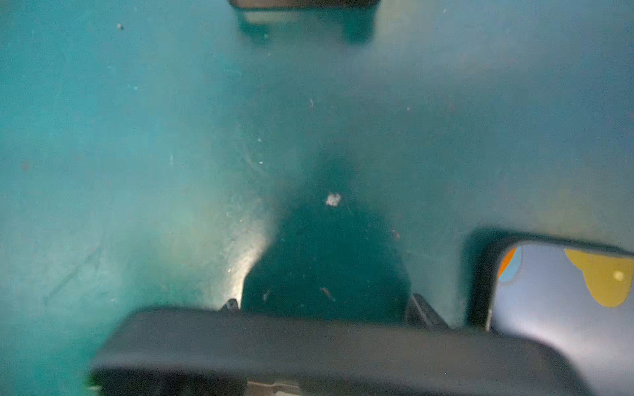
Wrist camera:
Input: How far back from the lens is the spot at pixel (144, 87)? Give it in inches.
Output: Approximately 4 in.
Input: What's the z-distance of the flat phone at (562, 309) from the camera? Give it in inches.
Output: Approximately 4 in.
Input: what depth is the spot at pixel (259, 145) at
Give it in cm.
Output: Approximately 10 cm.
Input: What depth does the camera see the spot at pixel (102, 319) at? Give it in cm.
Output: Approximately 11 cm.
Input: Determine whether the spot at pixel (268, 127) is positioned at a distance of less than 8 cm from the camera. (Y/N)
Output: N.
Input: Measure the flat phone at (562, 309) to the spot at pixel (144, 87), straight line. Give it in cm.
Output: Approximately 20 cm.
